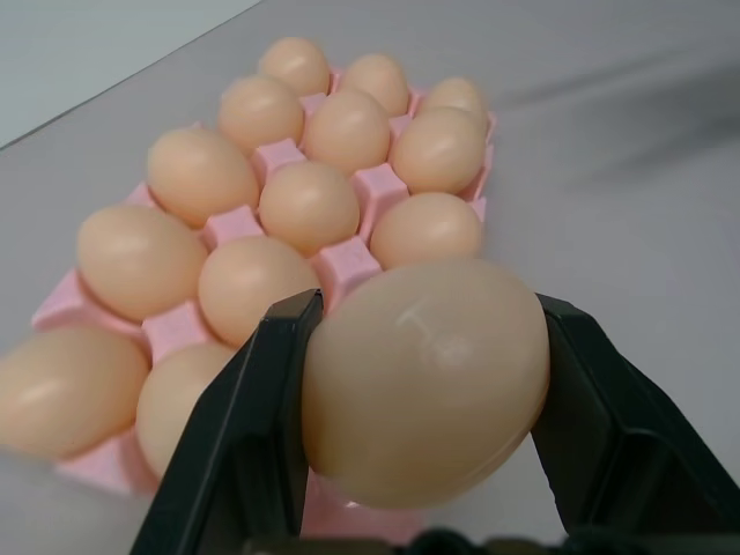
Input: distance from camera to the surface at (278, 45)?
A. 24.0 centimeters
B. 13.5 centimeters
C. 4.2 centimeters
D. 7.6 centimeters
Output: A
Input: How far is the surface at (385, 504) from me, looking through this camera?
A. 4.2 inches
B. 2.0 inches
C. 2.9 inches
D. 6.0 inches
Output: C
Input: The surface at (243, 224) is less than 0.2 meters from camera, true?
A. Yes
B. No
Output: A
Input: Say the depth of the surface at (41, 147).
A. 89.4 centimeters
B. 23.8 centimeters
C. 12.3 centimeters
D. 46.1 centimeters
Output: B
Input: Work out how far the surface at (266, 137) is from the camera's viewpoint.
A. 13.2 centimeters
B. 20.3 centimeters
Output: B
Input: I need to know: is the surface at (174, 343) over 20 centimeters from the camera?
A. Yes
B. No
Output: B
